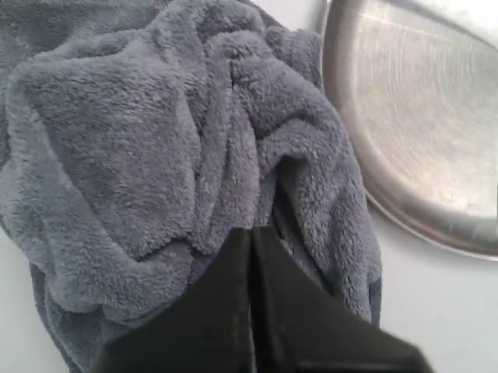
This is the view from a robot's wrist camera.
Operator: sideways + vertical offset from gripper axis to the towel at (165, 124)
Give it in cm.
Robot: 4.4 left, 2.4 up
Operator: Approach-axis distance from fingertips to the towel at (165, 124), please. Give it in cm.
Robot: 9.1
